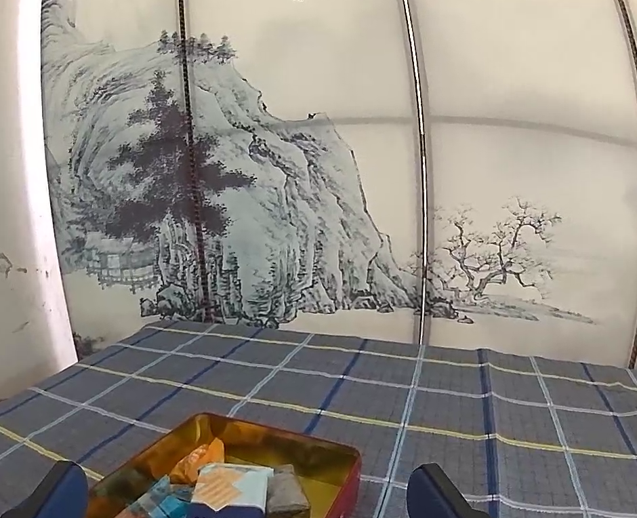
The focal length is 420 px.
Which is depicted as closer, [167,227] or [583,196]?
[583,196]

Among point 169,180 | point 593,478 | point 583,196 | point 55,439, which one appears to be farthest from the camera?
point 169,180

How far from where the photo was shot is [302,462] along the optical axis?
13.98 inches

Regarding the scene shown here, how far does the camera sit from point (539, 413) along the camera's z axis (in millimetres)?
475

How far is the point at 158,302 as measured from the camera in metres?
1.004

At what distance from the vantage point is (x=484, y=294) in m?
0.811

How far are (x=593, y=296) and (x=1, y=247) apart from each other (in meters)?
1.479

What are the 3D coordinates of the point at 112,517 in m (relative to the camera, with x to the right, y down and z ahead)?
(-0.170, 0.214, 0.269)

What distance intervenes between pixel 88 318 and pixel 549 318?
3.898 feet

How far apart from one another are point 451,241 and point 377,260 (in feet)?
0.533

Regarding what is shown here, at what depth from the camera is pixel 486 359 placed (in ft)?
2.135

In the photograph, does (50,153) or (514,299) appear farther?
(50,153)

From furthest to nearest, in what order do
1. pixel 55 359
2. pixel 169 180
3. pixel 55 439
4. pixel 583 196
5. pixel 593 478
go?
pixel 55 359, pixel 169 180, pixel 583 196, pixel 55 439, pixel 593 478

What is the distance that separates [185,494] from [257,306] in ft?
2.190

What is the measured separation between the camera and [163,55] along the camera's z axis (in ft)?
2.887

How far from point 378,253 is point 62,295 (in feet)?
3.015

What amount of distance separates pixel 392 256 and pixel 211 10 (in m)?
0.700

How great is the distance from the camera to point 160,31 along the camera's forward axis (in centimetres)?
87.0

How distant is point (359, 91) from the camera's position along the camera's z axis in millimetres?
820

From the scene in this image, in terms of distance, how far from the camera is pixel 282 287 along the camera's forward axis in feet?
3.032

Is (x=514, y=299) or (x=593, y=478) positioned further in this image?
(x=514, y=299)

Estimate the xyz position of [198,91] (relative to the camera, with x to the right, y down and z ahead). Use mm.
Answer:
(-254, -397, 881)

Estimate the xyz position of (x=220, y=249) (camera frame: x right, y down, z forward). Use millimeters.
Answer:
(-223, -24, 941)
